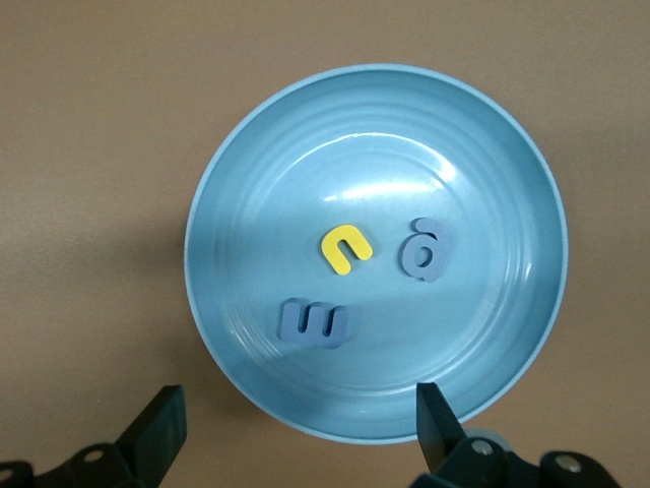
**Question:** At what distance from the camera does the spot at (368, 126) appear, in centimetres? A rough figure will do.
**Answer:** 21 cm.

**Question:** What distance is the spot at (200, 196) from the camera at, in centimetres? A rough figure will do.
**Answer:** 19 cm.

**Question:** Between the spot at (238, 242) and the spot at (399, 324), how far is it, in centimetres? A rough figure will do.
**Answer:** 10 cm.

